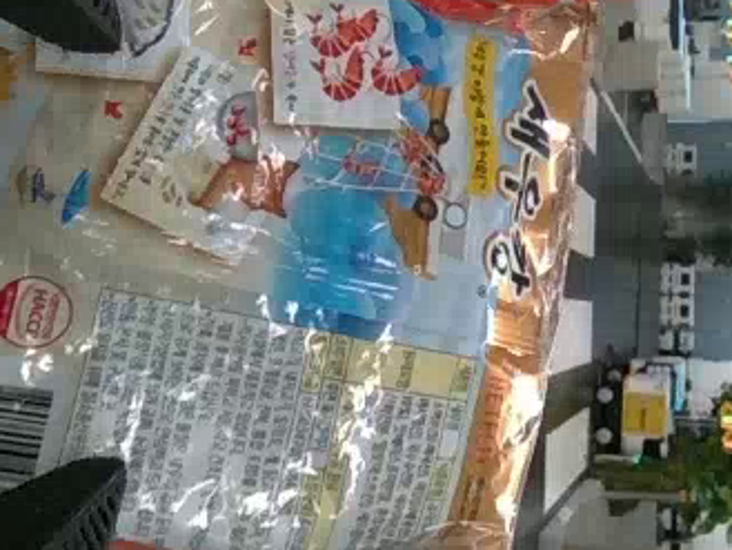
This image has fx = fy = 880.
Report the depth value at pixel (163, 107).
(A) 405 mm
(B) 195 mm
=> (B)
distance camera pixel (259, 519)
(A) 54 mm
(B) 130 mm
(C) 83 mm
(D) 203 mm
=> (D)
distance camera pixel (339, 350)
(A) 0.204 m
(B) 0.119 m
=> (A)
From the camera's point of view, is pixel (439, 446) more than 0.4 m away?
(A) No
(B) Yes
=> (A)
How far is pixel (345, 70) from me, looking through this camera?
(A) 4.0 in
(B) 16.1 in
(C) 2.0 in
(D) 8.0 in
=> (D)
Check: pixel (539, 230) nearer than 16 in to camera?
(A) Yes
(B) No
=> (A)
